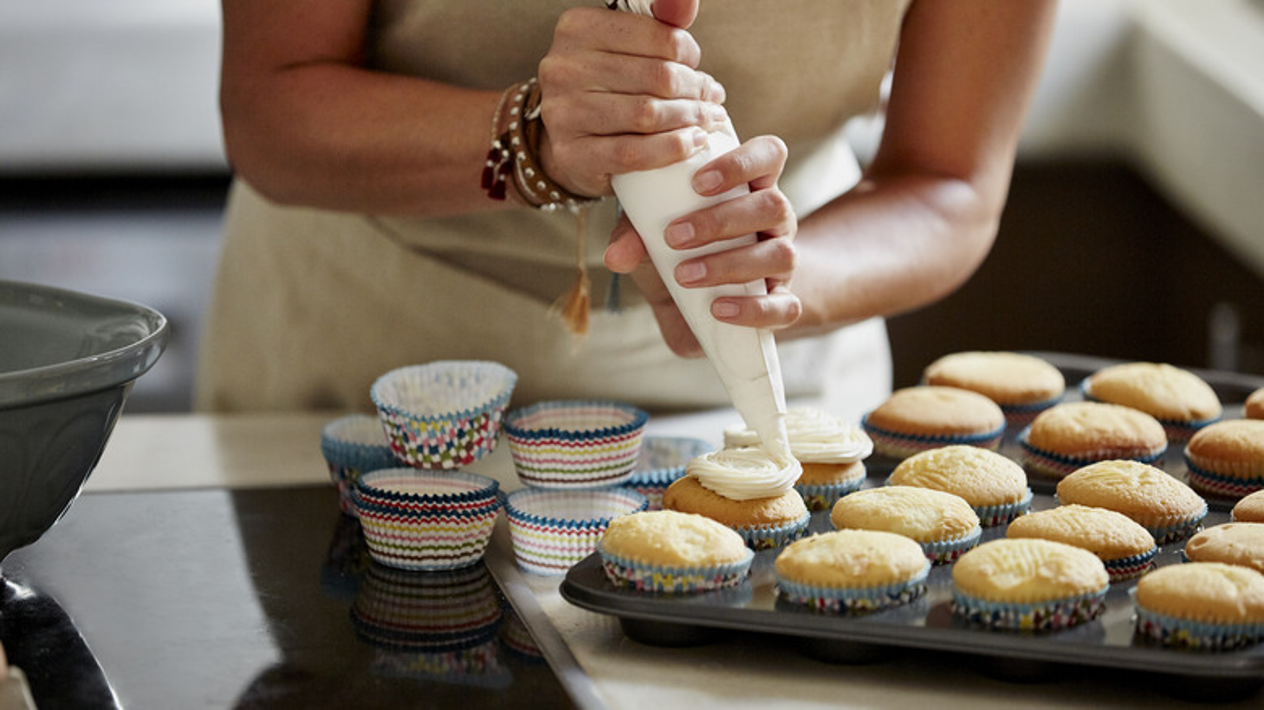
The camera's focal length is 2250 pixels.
The depth of the swirl of frosting at (812, 436) is 1.101 m.
In this image, the depth of the striped paper cupcake liner at (443, 410) is roughly 1.151 m.
The straight-line distance between the point at (240, 542) and the striped paper cupcake liner at (443, 410) is 0.125 m.
The cupcake at (1028, 585) has a depth from the camera of 0.934 m.
